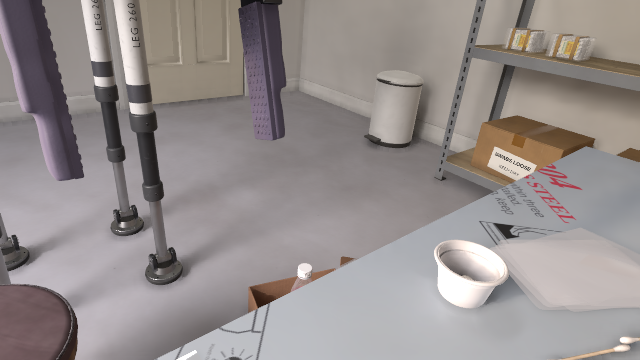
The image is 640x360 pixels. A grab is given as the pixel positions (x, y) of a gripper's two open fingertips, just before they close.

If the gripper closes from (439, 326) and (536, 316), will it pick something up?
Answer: No

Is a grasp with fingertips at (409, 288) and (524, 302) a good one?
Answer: Yes

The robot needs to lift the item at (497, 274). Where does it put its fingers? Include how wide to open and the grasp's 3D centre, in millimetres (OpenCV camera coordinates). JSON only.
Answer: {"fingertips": [[415, 267], [515, 304]], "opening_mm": 76, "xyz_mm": [112, 82, 307]}

